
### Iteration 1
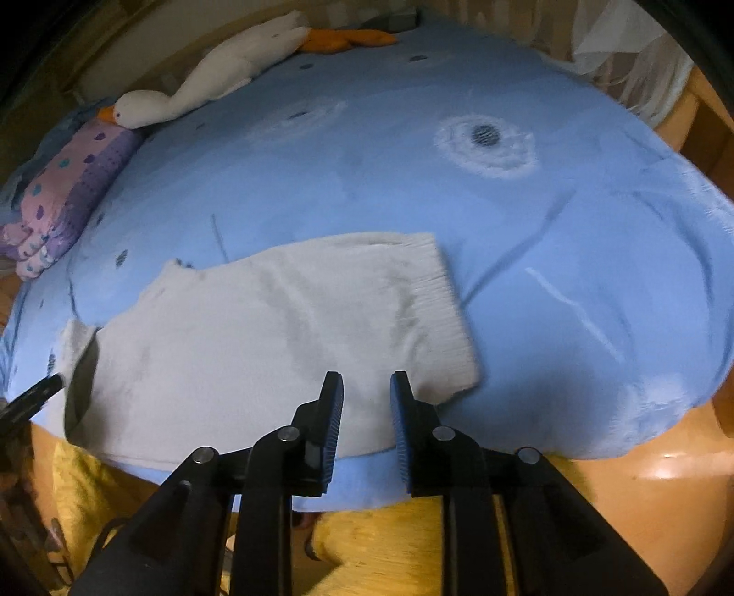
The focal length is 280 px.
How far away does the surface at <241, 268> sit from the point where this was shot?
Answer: Estimated at 24.8 centimetres.
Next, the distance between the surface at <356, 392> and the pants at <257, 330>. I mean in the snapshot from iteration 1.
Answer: Close to 9.9 centimetres.

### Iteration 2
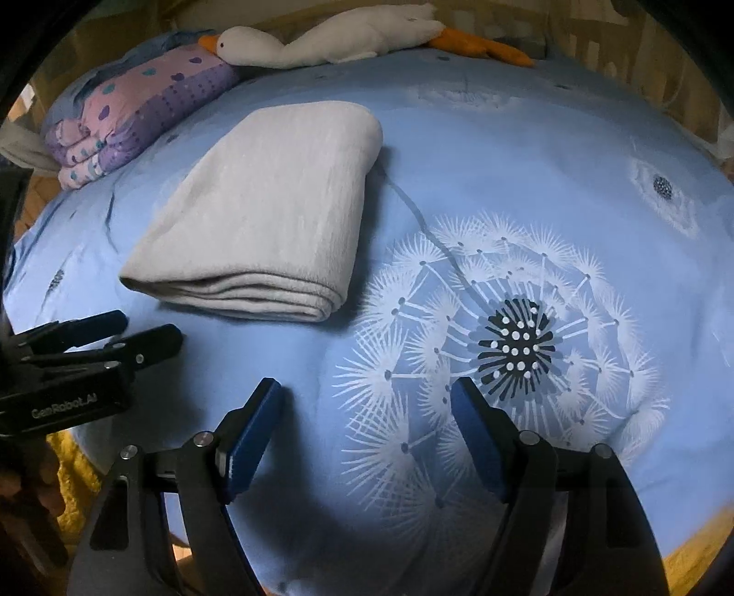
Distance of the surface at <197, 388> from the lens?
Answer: It's about 12.8 centimetres away.
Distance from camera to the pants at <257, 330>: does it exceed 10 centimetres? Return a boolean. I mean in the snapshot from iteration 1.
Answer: True
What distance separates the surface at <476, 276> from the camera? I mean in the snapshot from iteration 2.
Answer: Around 14.1 centimetres.
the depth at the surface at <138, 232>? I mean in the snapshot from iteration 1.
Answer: 36.4 centimetres.
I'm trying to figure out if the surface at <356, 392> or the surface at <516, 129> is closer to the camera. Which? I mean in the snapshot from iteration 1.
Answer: That's the surface at <356, 392>.
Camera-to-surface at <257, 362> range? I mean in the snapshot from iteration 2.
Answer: 13.1 centimetres or so.
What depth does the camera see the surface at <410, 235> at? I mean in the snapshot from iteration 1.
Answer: 21.5 centimetres, roughly.
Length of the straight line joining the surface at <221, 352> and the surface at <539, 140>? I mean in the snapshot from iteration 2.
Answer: Just about 34.2 centimetres.
